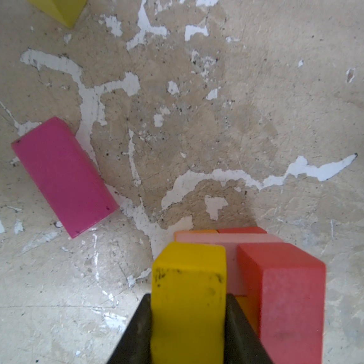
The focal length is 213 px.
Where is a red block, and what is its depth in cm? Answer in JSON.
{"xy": [288, 295], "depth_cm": 8.8}
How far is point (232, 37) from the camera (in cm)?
14.1
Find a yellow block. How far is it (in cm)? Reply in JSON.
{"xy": [189, 268], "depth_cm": 7.7}
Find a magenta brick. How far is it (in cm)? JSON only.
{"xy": [64, 176], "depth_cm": 12.0}
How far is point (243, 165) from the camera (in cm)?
14.6
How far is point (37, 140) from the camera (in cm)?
11.8
